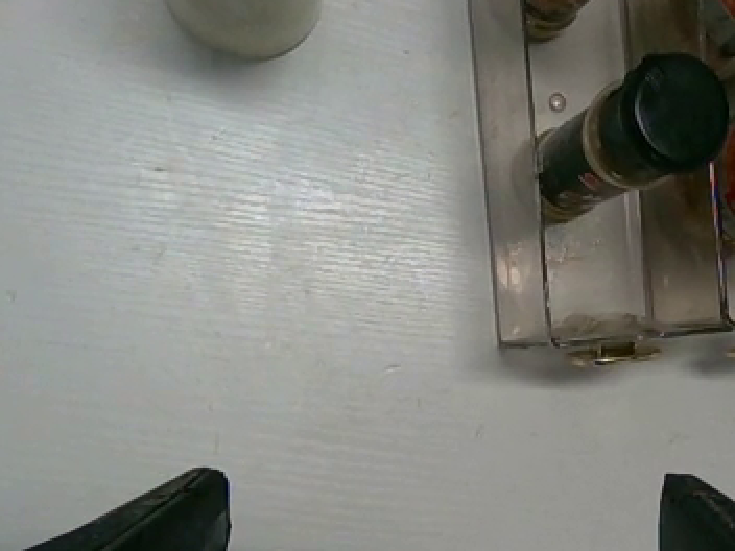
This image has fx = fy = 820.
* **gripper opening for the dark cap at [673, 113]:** 40 millimetres
